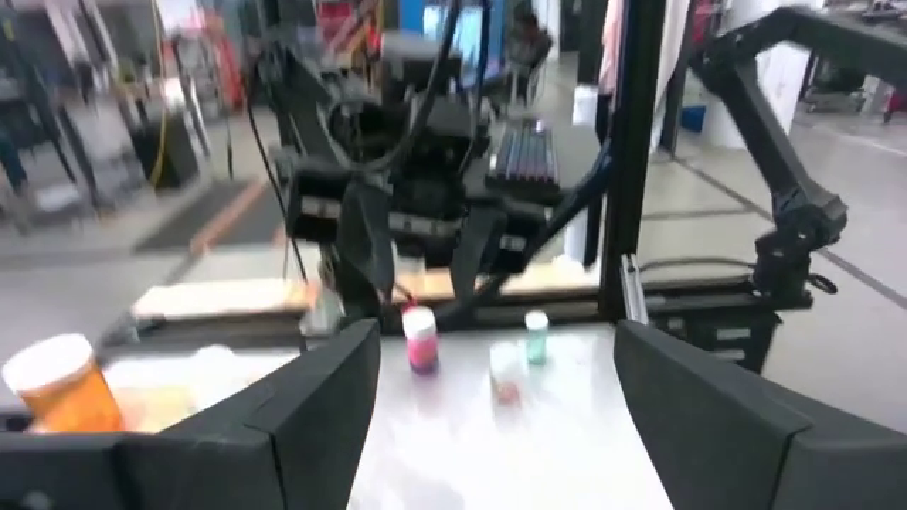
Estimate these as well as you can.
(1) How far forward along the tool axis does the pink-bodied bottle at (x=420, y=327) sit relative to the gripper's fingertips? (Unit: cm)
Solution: 38.8 cm
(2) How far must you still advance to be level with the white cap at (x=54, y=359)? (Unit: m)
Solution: 0.162 m
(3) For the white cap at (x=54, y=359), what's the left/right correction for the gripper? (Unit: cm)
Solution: left by 27.8 cm
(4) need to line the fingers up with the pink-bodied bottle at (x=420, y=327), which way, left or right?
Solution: left
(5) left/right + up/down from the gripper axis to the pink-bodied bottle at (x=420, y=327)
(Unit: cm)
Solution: left by 5.6 cm; down by 20.7 cm
